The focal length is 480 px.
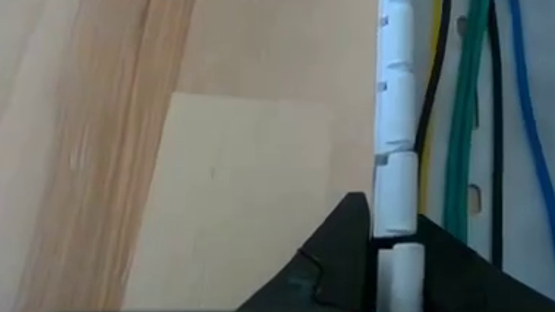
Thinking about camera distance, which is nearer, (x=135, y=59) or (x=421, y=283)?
(x=421, y=283)

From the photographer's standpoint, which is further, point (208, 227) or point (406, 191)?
point (208, 227)

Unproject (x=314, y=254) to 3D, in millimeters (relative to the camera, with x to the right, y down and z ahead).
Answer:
(6, 15, 75)

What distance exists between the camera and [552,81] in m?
0.127

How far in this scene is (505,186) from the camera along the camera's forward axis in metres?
0.121

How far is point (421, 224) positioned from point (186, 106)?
3.12 inches

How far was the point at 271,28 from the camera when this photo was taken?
14.3 cm

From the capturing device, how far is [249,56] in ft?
0.463

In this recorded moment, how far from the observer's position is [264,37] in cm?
14.3

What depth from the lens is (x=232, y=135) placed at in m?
0.134

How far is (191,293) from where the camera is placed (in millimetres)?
123

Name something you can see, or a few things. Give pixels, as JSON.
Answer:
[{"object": "cables", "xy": [472, 82]}]

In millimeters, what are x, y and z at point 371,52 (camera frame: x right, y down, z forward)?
(28, -31, 136)

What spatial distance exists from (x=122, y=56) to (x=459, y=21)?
0.102 meters

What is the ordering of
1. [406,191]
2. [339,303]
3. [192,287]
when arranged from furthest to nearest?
[192,287], [406,191], [339,303]

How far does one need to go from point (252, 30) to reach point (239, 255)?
0.218ft

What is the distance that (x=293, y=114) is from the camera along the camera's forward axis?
134mm

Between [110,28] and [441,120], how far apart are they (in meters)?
0.104
